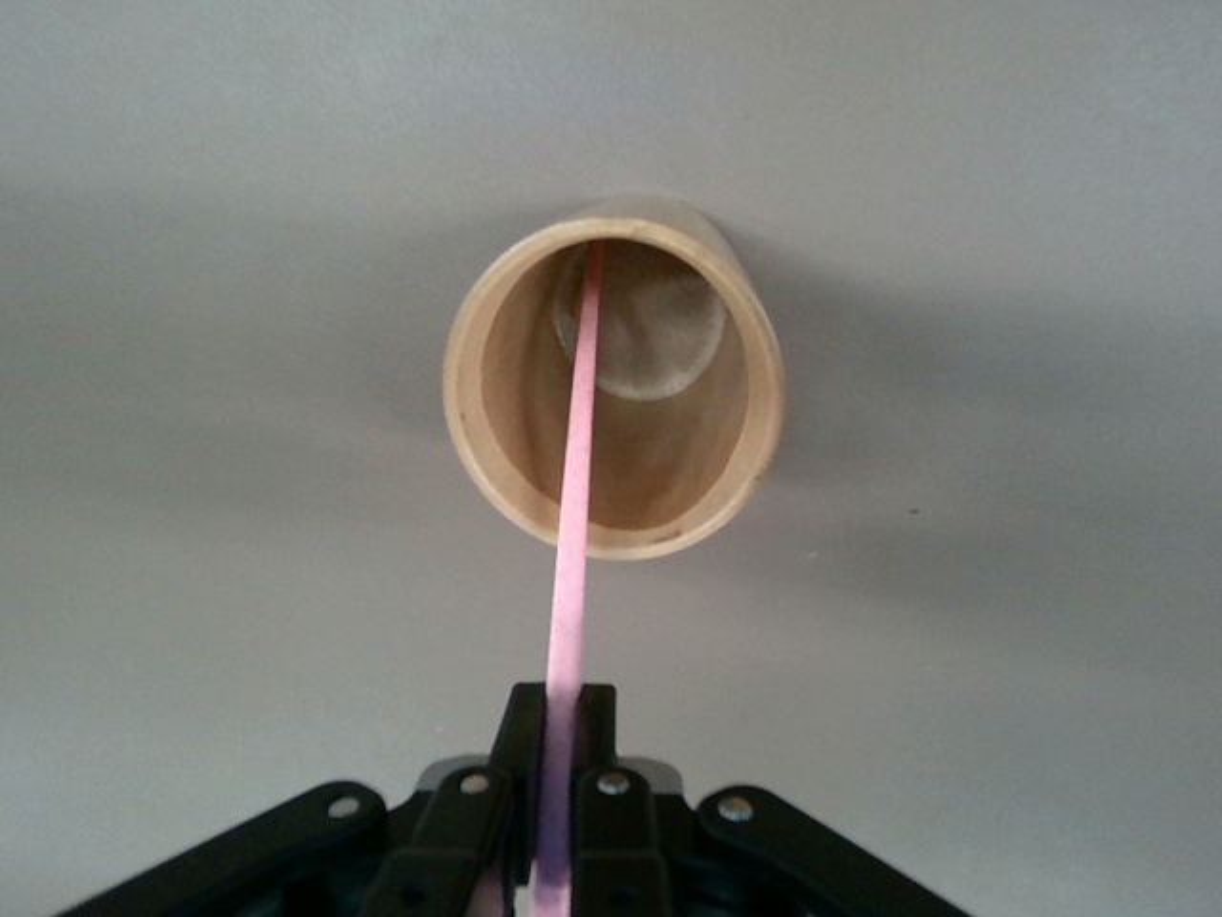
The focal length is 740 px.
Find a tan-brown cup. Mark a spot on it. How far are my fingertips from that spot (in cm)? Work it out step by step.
Where the fingertips would meet: at (567, 730), depth: about 16.4 cm
Tan-brown cup: at (690, 402), depth: about 27.3 cm
Forward = object depth - fingertip depth = 27.3 - 16.4 = 10.9 cm
Right of the fingertips: about 3.8 cm
Down from the fingertips: about -8.2 cm
Total distance = sqrt(forward^2 + right^2 + down^2) = sqrt(10.9^2 + 3.8^2 + (-8.2)^2) = 14.2 cm
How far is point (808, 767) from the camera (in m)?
0.38
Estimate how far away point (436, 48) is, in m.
0.26
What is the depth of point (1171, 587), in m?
0.32
